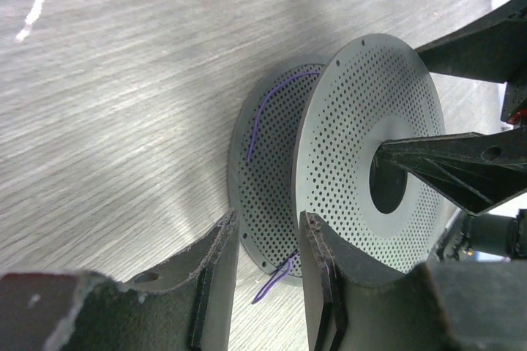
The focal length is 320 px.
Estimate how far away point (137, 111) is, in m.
0.174
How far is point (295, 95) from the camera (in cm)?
24.9
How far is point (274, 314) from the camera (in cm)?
25.3
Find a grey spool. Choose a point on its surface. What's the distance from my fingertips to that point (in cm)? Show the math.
Where the fingertips would meet: pixel (272, 215), depth ≈ 14.9 cm
Grey spool: pixel (259, 178), depth ≈ 22.7 cm
Forward = object depth − fingertip depth = 22.7 − 14.9 = 7.8 cm
Right of the fingertips ≈ -1.1 cm
Down from the fingertips ≈ -1.7 cm
Straight-line distance = √(forward² + right² + down²) = √(7.8² + (-1.1)² + (-1.7)²) = 8.1 cm
